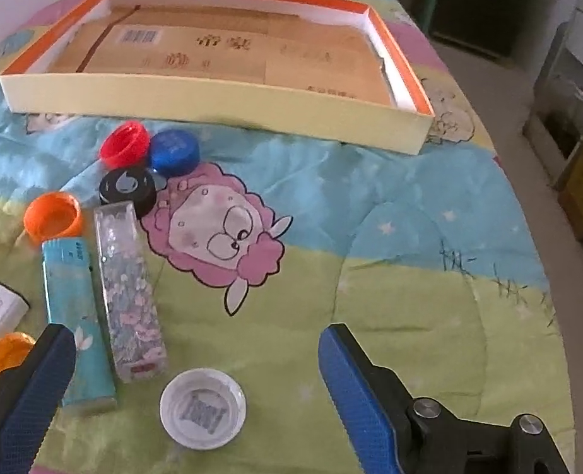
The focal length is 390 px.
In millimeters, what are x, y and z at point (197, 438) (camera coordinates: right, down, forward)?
(-31, 74, 127)

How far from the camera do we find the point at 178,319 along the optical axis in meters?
0.156

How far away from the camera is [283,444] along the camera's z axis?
13.3cm

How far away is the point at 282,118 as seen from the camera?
23.7 cm

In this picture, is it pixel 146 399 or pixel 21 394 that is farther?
pixel 146 399

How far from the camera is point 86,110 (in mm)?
225

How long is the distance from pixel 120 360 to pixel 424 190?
0.198 meters

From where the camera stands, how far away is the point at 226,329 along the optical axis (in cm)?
15.8

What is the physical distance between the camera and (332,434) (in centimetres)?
13.9

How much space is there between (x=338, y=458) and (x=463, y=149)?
9.32 inches

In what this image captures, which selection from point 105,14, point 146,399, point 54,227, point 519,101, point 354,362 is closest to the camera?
point 354,362

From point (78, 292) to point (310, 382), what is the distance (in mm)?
103

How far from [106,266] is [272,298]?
0.240 ft

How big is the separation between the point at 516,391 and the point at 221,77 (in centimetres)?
28.2

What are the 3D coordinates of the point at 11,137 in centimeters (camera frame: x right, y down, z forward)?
(-18.2, -6.7, 20.3)

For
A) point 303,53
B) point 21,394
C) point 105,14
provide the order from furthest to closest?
1. point 105,14
2. point 303,53
3. point 21,394

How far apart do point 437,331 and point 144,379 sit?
5.26 inches

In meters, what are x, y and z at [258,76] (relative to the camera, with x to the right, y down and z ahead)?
(-0.022, -0.124, 0.283)

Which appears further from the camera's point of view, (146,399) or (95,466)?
(146,399)

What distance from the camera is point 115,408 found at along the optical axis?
5.02 inches

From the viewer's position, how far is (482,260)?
0.210m

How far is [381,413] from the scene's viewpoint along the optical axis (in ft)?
0.260

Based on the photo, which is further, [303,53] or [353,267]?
[303,53]
